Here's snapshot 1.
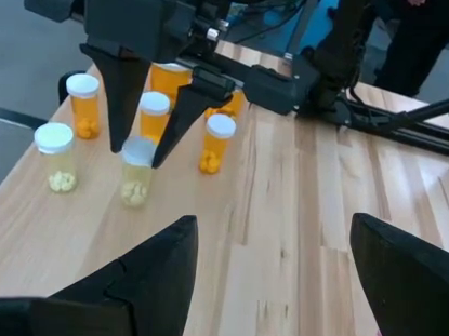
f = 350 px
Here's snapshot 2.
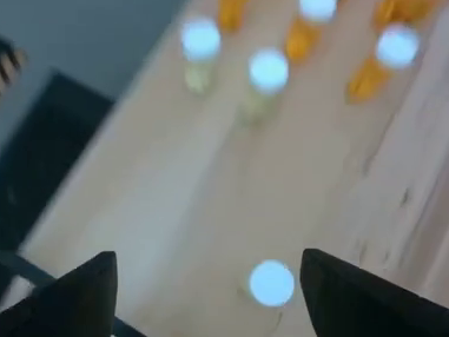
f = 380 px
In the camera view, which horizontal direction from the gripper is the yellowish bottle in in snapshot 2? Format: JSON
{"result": "right"}
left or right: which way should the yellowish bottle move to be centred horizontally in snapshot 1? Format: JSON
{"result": "right"}
